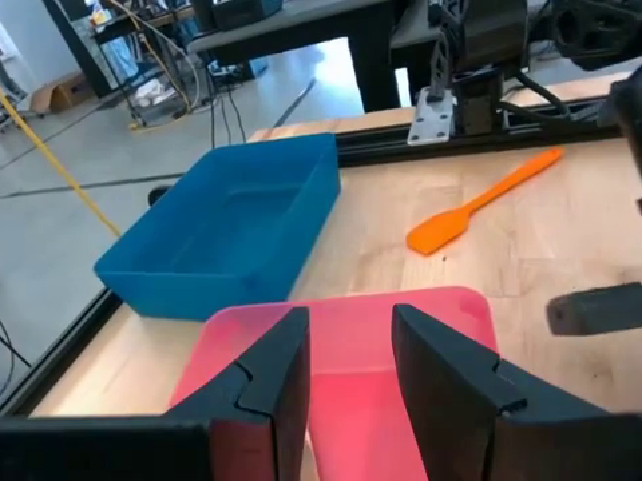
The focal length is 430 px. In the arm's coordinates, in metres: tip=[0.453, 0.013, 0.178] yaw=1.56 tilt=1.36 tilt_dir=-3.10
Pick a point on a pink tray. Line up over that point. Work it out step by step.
Pink tray: pixel (364, 445)
Going straight down, the gripper lands: below the image
Gap right in the image ≈ -0.020 m
Gap up in the image ≈ 0.080 m
Image right, in the arm's axes = (cos(yaw), sin(yaw)) = (cos(1.56), sin(1.56)) = (0.011, 1.000)
Image up, in the arm's axes = (-sin(yaw), cos(yaw)) = (-1.000, 0.011)
Move = gap right × image right + gap up × image up = -0.020 × (0.011, 1.000) + 0.080 × (-1.000, 0.011) = (-0.080, -0.019) m
Goal = tip + move = (0.453, 0.013) + (-0.080, -0.019) = (0.373, -0.006) m
Length of the move = √((-0.080)² + (-0.019)²) = 0.082 m
Already lined up (within 0.02 m)? 0.082 ≥ 0.02, so no
